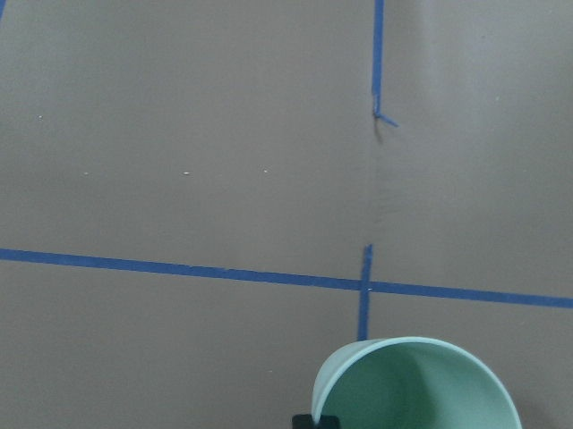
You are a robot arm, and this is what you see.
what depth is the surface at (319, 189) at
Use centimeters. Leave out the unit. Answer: 41.1
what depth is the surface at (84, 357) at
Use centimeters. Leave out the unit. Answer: 36.6
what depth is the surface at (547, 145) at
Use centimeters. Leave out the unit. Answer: 43.8
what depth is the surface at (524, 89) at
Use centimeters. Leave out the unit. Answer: 45.0
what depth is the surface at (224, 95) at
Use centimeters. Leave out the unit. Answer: 42.5
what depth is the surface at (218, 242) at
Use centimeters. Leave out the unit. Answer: 39.4
